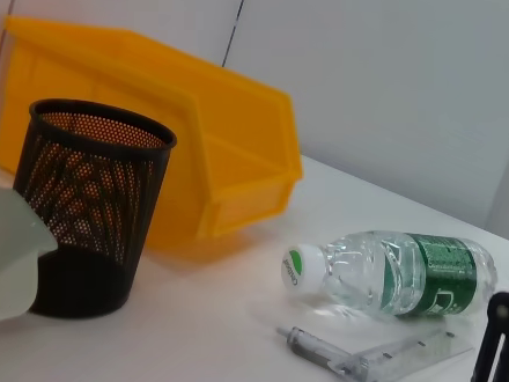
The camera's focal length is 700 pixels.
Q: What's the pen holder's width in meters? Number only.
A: 0.067
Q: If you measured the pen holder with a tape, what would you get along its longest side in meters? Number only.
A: 0.127
